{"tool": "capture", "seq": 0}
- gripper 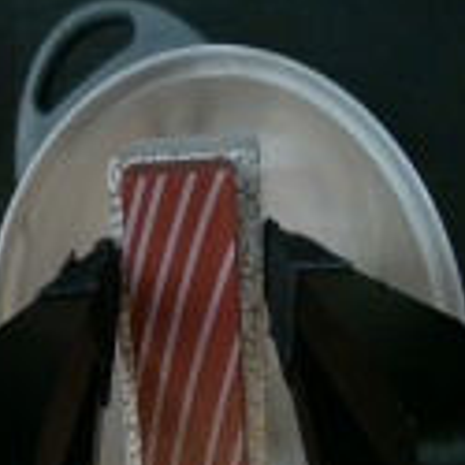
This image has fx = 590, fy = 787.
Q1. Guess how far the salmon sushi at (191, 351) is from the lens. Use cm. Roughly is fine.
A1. 13 cm.

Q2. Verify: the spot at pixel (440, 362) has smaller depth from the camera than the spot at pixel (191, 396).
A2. Yep.

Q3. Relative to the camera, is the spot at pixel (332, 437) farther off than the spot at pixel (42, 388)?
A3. Yep.

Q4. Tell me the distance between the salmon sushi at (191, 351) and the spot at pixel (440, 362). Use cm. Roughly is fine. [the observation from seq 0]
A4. 6 cm.

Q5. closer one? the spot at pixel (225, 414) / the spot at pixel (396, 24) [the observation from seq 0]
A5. The spot at pixel (225, 414).

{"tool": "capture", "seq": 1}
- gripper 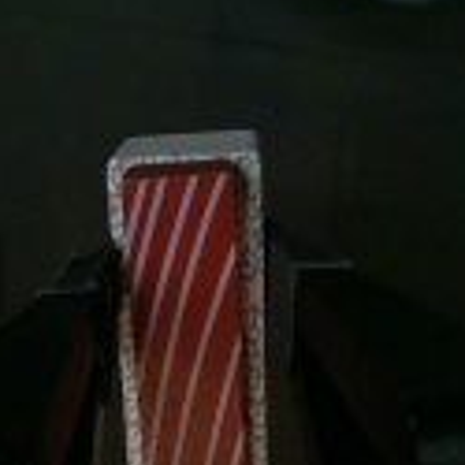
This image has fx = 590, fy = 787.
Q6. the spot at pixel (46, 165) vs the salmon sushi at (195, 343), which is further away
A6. The spot at pixel (46, 165).

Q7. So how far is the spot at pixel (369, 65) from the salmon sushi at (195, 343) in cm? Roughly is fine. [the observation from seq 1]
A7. 12 cm.

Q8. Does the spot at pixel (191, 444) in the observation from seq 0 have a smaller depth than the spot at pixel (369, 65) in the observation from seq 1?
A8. Yep.

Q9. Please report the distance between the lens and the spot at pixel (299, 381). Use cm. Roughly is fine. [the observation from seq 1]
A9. 12 cm.

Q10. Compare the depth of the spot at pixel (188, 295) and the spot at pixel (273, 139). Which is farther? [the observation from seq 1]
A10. The spot at pixel (273, 139).

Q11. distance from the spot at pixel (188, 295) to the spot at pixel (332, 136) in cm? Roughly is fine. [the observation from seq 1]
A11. 11 cm.

